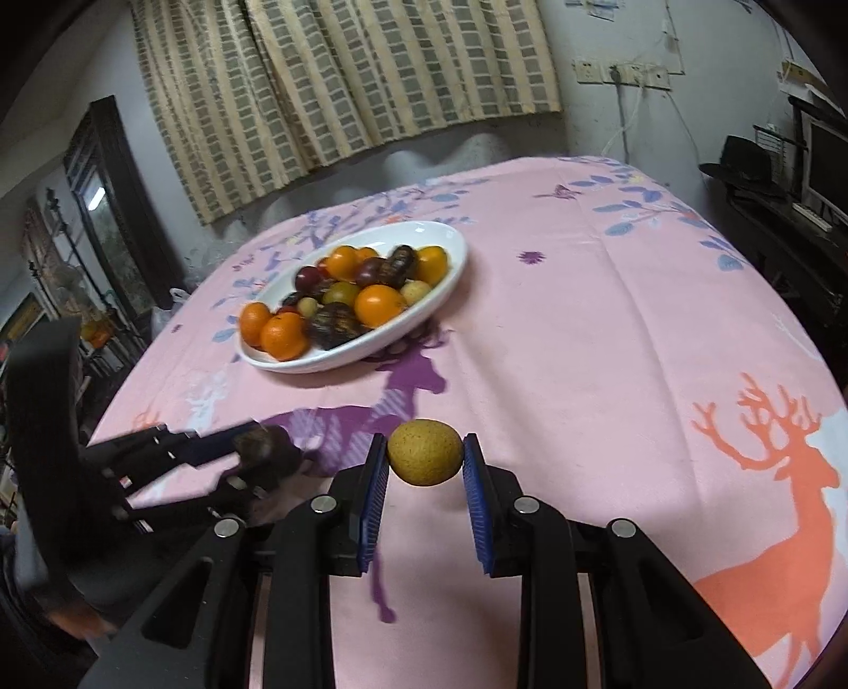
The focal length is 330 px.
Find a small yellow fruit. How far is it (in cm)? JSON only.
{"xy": [425, 450], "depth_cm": 11.2}
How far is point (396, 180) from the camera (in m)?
0.982
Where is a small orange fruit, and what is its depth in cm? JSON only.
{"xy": [378, 305], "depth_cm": 25.4}
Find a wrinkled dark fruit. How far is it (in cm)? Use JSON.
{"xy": [334, 326], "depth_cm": 24.8}
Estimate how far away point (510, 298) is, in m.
0.266
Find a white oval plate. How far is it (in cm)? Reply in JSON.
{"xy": [416, 233], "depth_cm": 37.1}
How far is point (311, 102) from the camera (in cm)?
67.6
